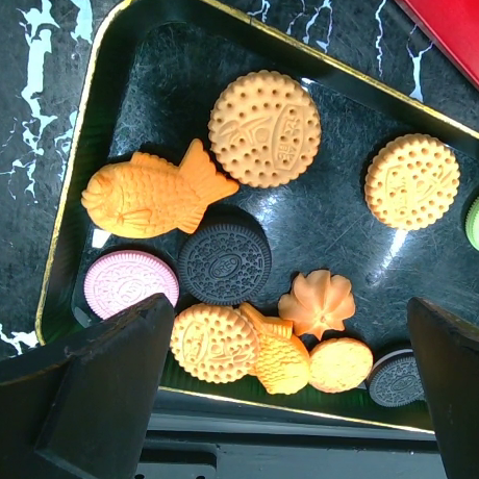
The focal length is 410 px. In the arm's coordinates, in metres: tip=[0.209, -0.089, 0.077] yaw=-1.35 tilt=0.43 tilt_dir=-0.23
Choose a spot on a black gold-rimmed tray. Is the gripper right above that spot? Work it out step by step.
Black gold-rimmed tray: at (167, 53)
Spot straight below the gripper: (269, 235)
Offset right in the picture ~ -0.040 m
Offset up in the picture ~ 0.082 m
Picture right, in the arm's axes = (cos(yaw), sin(yaw)) = (cos(-1.35), sin(-1.35)) = (0.219, -0.976)
Picture up, in the arm's axes = (-sin(yaw), cos(yaw)) = (0.976, 0.219)
Move = offset right * picture right + offset up * picture up = -0.040 * (0.219, -0.976) + 0.082 * (0.976, 0.219) = (0.071, 0.057) m
New position = tip + move = (0.209, -0.089) + (0.071, 0.057) = (0.280, -0.032) m
Distance to move = sqrt(0.071**2 + 0.057**2) = 0.091 m
Lined up (within 0.02 m)? 0.091 >= 0.02, so no
